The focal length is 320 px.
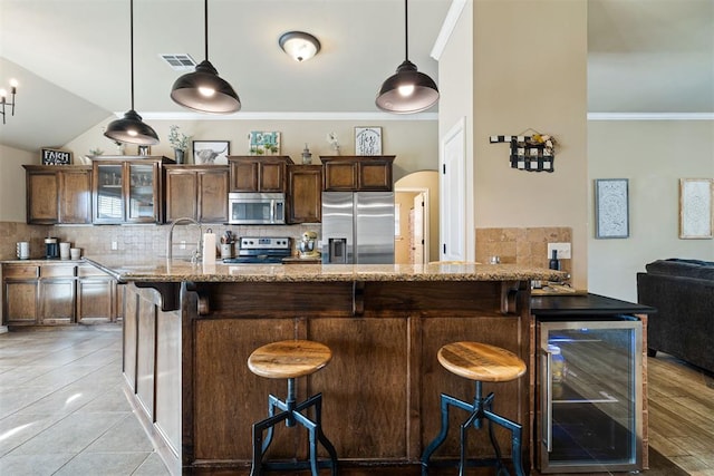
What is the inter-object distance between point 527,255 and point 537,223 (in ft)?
0.87

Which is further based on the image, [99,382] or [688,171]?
[688,171]

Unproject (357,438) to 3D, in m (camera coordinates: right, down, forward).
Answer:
(0.00, 1.04, 1.68)

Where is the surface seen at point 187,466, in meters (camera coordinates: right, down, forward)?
(-0.85, 1.15, 1.63)

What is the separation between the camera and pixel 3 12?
109 inches

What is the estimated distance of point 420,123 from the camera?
16.4 ft

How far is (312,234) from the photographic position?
4715 millimetres

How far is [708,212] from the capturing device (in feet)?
16.4

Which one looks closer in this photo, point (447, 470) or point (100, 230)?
point (447, 470)

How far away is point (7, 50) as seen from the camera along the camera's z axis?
334 cm

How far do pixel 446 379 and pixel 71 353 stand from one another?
4092 millimetres

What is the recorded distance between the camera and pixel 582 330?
1802 millimetres

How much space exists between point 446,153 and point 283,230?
2.77m

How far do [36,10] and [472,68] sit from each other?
3.69 meters

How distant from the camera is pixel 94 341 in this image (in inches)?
156

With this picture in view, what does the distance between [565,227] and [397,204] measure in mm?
6207

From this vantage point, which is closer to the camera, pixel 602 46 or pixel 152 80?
pixel 602 46

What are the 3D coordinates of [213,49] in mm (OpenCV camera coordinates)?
(-1482, -1949, 3338)

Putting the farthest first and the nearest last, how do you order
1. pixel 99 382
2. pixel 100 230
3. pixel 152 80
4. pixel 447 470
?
pixel 100 230 > pixel 152 80 > pixel 99 382 > pixel 447 470

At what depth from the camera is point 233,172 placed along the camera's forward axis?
14.9 feet

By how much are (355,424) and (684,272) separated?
11.4 feet

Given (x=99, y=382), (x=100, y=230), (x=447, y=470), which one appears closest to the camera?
(x=447, y=470)

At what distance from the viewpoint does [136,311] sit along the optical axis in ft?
7.42
